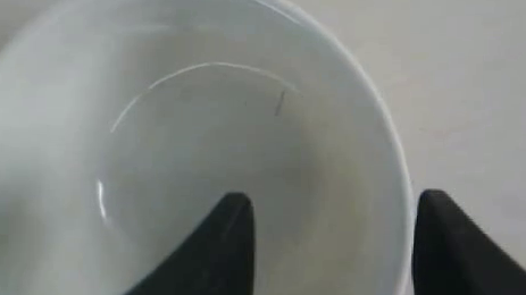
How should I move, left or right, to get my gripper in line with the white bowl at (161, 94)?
Left
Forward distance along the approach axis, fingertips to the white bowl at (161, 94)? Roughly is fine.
About 9 centimeters
